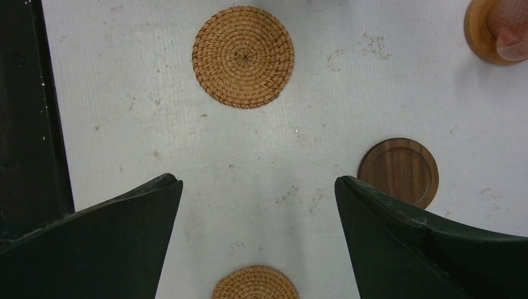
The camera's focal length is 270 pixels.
Which way is the dark brown coaster @ <398, 169> from the fingertips, left or right, and how far in centimeters?
15.3 cm right
How far past the fingertips, in the pointing direction, is the dark brown coaster @ <398, 169> in centimeters?
~9.0 cm
